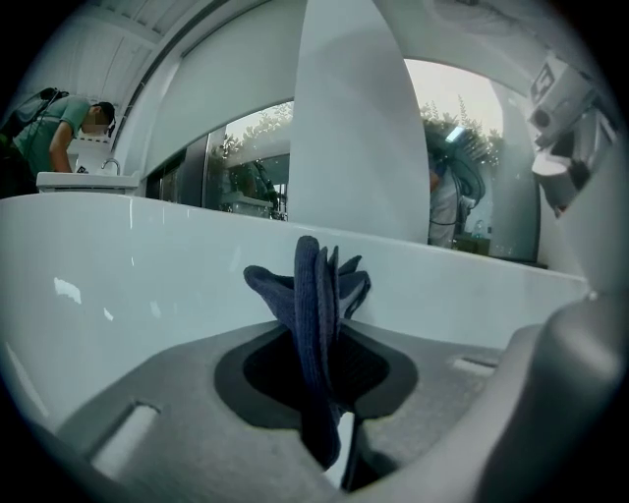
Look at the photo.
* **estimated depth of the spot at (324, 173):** 19.9 cm
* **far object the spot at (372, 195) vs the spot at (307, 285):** the spot at (372, 195)
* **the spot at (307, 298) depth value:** 8.2 cm
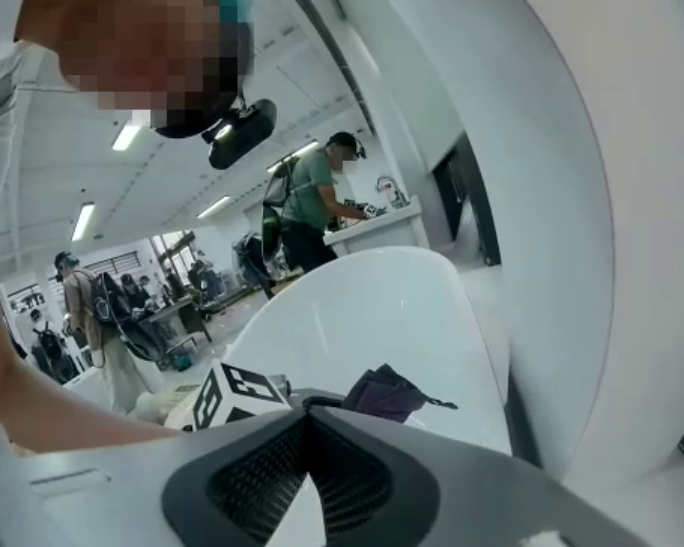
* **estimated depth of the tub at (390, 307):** 78.3 cm
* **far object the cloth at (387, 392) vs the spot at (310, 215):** the spot at (310, 215)
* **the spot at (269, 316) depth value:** 80.2 cm
